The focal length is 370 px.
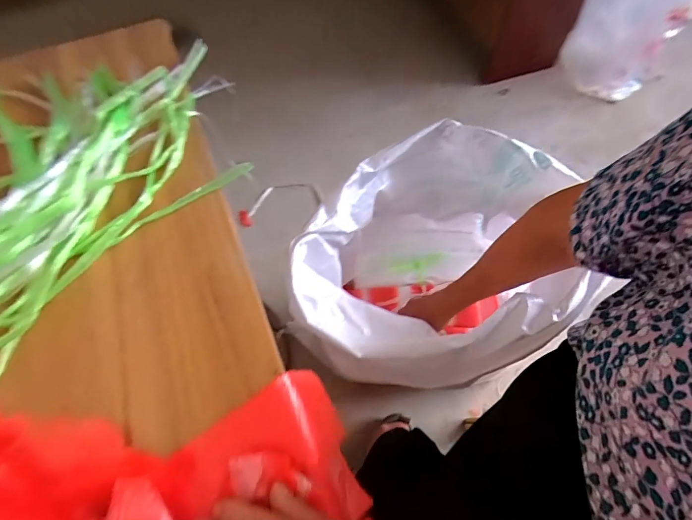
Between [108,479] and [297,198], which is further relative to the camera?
[297,198]

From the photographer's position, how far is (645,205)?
251mm

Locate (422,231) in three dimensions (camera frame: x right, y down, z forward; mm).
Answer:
(154, -57, 748)

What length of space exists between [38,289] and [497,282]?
0.51 m

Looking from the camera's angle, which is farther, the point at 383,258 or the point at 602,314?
the point at 383,258

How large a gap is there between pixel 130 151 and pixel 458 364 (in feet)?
1.48

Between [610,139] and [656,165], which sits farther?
[610,139]

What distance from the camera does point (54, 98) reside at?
462mm

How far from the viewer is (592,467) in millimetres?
275

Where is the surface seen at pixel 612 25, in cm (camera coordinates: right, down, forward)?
(60.2, -53.0, 84.3)

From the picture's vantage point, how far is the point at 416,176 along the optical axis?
55.3 centimetres

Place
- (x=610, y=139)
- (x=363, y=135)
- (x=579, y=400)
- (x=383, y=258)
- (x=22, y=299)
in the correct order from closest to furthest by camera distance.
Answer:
(x=579, y=400), (x=22, y=299), (x=383, y=258), (x=610, y=139), (x=363, y=135)

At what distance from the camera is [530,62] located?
1.04 meters

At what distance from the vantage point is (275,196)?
0.92 meters

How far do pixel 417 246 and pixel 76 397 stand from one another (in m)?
0.61

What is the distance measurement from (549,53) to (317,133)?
691mm

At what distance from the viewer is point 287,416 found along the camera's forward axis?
1.002 feet

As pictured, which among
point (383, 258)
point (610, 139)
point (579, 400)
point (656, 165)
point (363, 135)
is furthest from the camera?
point (363, 135)

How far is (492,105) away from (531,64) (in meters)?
0.20

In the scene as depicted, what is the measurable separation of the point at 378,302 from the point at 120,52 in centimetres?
58.0

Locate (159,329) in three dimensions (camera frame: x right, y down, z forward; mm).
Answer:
(-173, 65, 346)

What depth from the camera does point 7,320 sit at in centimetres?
33.3

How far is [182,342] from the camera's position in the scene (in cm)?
34.2
